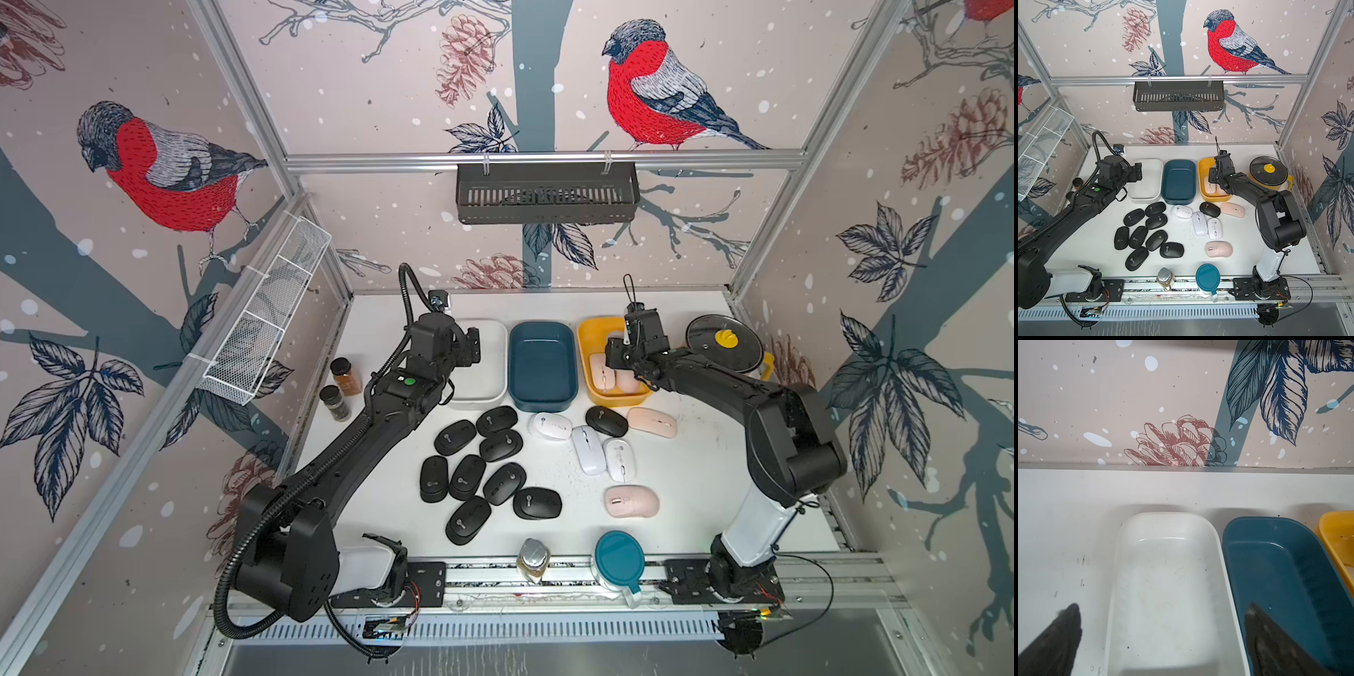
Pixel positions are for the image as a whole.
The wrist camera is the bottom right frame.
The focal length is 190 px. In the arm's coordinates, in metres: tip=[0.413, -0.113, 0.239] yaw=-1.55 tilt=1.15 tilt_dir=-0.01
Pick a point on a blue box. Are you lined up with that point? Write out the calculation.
Blue box: pixel (1301, 572)
Spot straight below the gripper: (1149, 647)
Error right in the picture ≈ 0.266 m
Error up in the picture ≈ 0.101 m
Picture right, in the arm's axes = (cos(yaw), sin(yaw)) = (cos(-1.55), sin(-1.55)) = (0.021, -1.000)
Picture up, in the arm's axes = (-sin(yaw), cos(yaw)) = (1.000, 0.021)
Move = error right × picture right + error up × picture up = 0.266 × (0.021, -1.000) + 0.101 × (1.000, 0.021) = (0.107, -0.264) m
Goal = tip + move = (0.413, -0.113) + (0.107, -0.264) = (0.520, -0.377) m
Length of the move = √(0.107² + (-0.264)²) = 0.285 m
Lined up (within 0.02 m)? 0.285 ≥ 0.02, so no
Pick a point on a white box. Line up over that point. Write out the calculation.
White box: pixel (1164, 572)
Spot straight below the gripper: (1149, 647)
Error right in the picture ≈ 0.022 m
Error up in the picture ≈ 0.100 m
Picture right, in the arm's axes = (cos(yaw), sin(yaw)) = (cos(-1.55), sin(-1.55)) = (0.021, -1.000)
Picture up, in the arm's axes = (-sin(yaw), cos(yaw)) = (1.000, 0.021)
Move = error right × picture right + error up × picture up = 0.022 × (0.021, -1.000) + 0.100 × (1.000, 0.021) = (0.100, -0.020) m
Goal = tip + move = (0.413, -0.113) + (0.100, -0.020) = (0.513, -0.133) m
Length of the move = √(0.100² + (-0.020)²) = 0.102 m
Lined up before the move (within 0.02 m)? 0.102 ≥ 0.02, so no
